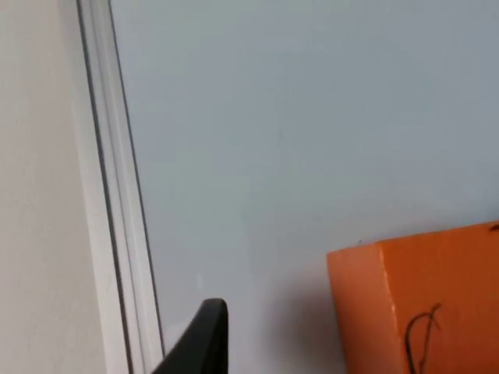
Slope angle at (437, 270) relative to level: 1°
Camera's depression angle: 77°
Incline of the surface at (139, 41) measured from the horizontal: 0°
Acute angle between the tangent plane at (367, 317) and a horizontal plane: 87°
